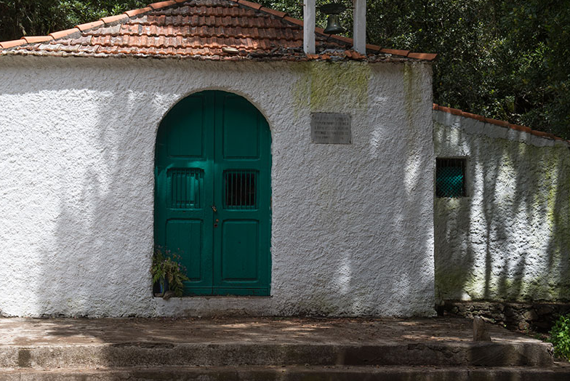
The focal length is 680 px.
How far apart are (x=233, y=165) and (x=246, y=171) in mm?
193

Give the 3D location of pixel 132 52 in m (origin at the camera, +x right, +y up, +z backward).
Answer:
(-1.84, 1.66, -8.14)

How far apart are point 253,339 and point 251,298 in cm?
151

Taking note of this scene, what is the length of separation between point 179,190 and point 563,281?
552 cm

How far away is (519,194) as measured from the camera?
31.8 feet

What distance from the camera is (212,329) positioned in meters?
7.57

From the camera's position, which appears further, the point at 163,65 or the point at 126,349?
the point at 163,65

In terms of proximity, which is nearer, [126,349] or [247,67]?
[126,349]

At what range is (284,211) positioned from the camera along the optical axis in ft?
27.8

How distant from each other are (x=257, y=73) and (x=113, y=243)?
2737mm

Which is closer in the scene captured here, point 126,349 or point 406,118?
point 126,349

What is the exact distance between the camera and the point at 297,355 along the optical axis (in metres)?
6.72

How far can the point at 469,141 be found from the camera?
9.61 m

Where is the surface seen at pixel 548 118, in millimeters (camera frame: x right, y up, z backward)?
(4780, 1317, -12587)

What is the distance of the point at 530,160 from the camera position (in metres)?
9.74

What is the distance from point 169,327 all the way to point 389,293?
2771mm

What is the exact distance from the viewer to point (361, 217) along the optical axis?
8.58 m

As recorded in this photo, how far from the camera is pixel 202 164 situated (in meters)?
8.56

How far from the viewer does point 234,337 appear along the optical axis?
23.2 feet

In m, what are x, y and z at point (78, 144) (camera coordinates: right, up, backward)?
(-2.50, 0.56, -8.21)

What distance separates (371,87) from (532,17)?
3437mm
